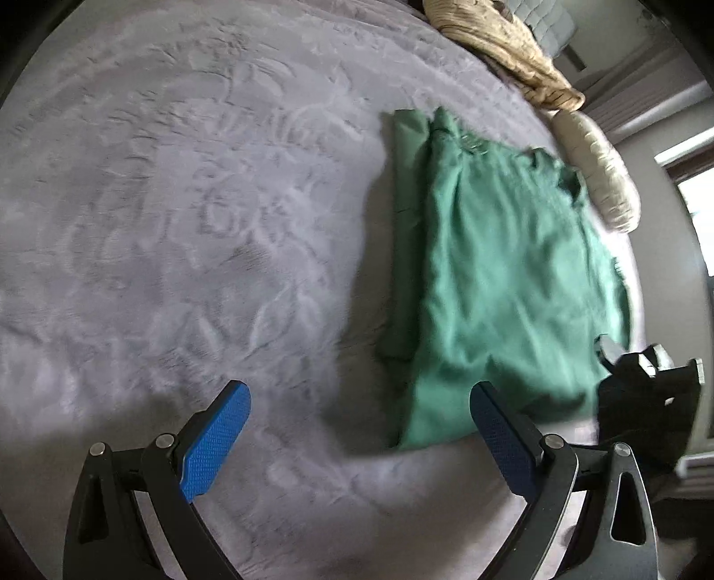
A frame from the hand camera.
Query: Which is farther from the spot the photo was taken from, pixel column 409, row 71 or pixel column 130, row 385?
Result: Pixel column 409, row 71.
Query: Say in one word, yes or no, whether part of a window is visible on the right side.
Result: Yes
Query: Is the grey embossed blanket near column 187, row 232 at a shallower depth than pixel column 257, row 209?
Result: Yes.
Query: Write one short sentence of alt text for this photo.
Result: A gripper with two jaws hovers over a grey embossed bedspread with a folded green cloth lying on it.
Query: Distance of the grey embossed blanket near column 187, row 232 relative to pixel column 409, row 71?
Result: ~313 mm.
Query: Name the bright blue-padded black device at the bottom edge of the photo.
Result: a robot gripper
